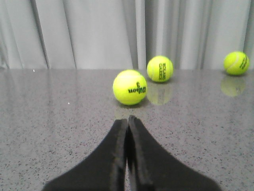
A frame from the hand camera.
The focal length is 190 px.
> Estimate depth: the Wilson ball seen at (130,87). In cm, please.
about 35.3 cm
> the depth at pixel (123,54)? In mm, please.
about 630 mm
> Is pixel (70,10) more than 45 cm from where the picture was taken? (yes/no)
yes
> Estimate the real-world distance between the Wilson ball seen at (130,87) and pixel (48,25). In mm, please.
about 395 mm
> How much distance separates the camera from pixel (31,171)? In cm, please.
about 22.6 cm
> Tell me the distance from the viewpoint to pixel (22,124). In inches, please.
about 12.8 in
